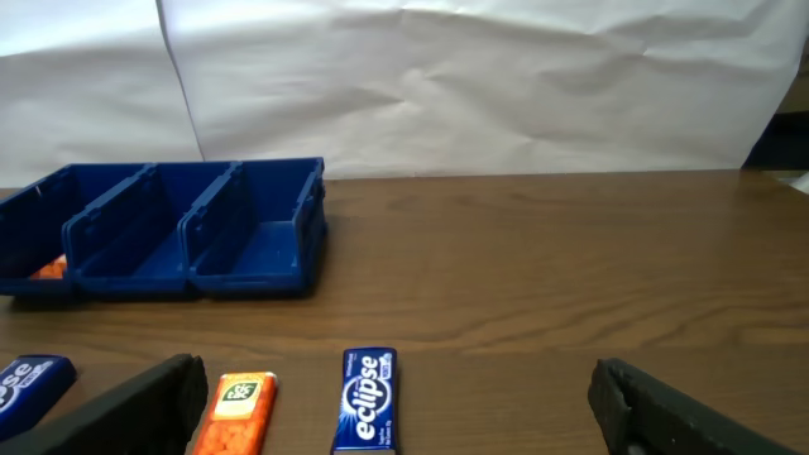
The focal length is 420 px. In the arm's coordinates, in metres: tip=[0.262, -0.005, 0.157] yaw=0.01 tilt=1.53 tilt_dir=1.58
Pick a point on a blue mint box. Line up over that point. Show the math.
Blue mint box: at (38, 377)
Spot straight below the gripper: below the picture
Error right in the picture ~ -0.254 m
Error up in the picture ~ 0.115 m
Picture right, in the arm's axes = (cos(yaw), sin(yaw)) = (cos(0.01), sin(0.01)) = (1.000, 0.010)
Picture up, in the arm's axes = (-sin(yaw), cos(yaw)) = (-0.010, 1.000)
Move = error right * picture right + error up * picture up = -0.254 * (1.000, 0.010) + 0.115 * (-0.010, 1.000) = (-0.255, 0.112) m
Goal = tip + move = (0.262, -0.005) + (-0.255, 0.112) = (0.007, 0.107) m
Distance to move = sqrt((-0.255)**2 + 0.112**2) = 0.279 m
Lined up to begin with (within 0.02 m)? 0.279 >= 0.02, so no
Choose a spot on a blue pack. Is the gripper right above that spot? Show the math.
Blue pack: at (367, 425)
Spot straight below the gripper: below the picture
Error right in the picture ~ -0.027 m
Error up in the picture ~ 0.082 m
Picture right, in the arm's axes = (cos(yaw), sin(yaw)) = (cos(0.01), sin(0.01)) = (1.000, 0.010)
Picture up, in the arm's axes = (-sin(yaw), cos(yaw)) = (-0.010, 1.000)
Move = error right * picture right + error up * picture up = -0.027 * (1.000, 0.010) + 0.082 * (-0.010, 1.000) = (-0.028, 0.082) m
Goal = tip + move = (0.262, -0.005) + (-0.028, 0.082) = (0.234, 0.077) m
Distance to move = sqrt((-0.028)**2 + 0.082**2) = 0.087 m
Lined up (within 0.02 m)? 0.087 >= 0.02, so no
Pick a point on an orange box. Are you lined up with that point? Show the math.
Orange box: at (237, 418)
Spot straight below the gripper: below the picture
Error right in the picture ~ -0.110 m
Error up in the picture ~ 0.090 m
Picture right, in the arm's axes = (cos(yaw), sin(yaw)) = (cos(0.01), sin(0.01)) = (1.000, 0.010)
Picture up, in the arm's axes = (-sin(yaw), cos(yaw)) = (-0.010, 1.000)
Move = error right * picture right + error up * picture up = -0.110 * (1.000, 0.010) + 0.090 * (-0.010, 1.000) = (-0.111, 0.089) m
Goal = tip + move = (0.262, -0.005) + (-0.111, 0.089) = (0.151, 0.084) m
Distance to move = sqrt((-0.111)**2 + 0.089**2) = 0.142 m
Lined up (within 0.02 m)? 0.142 >= 0.02, so no
